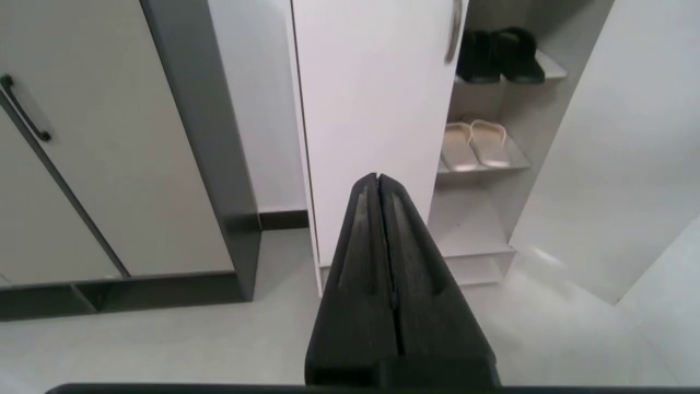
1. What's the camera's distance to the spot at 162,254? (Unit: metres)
0.768 m.
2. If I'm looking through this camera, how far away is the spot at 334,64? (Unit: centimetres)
52.5 cm.
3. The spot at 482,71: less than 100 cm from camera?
Yes.
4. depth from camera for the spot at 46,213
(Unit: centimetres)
67.6 cm.
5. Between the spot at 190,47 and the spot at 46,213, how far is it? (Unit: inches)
16.4 in.
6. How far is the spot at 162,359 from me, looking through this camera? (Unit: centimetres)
83.1 cm.
